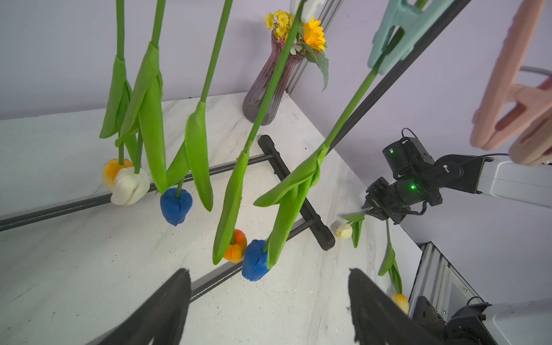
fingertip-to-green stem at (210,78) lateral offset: left 49 millimetres
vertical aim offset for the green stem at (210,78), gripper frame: up 79 millimetres
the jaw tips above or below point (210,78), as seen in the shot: below
